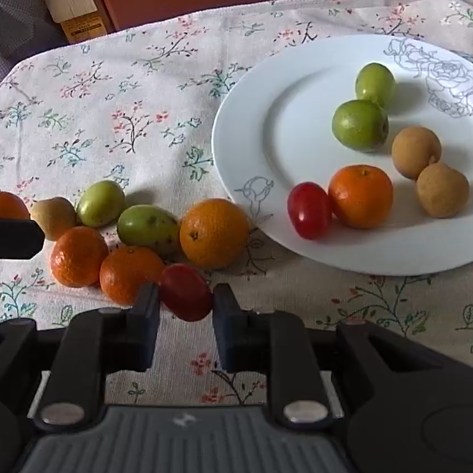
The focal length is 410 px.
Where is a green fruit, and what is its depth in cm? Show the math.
Position in the image: (146, 230)
Endpoints: (145, 247), (158, 206)
Size in the image = √((158 - 145)² + (247 - 206)²) = 43 px
True size ≈ 2.2 cm
Distance from the camera = focal length · true size / size in the image = 410 · 2.2 / 43 = 21.0 cm
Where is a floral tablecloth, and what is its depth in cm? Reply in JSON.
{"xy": [106, 99], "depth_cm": 34.7}
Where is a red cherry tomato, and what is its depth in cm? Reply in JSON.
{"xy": [185, 291], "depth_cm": 14.0}
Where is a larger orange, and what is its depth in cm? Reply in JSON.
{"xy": [214, 232], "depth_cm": 18.8}
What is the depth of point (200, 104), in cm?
29.6
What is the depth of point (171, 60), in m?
0.355
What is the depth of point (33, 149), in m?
0.329
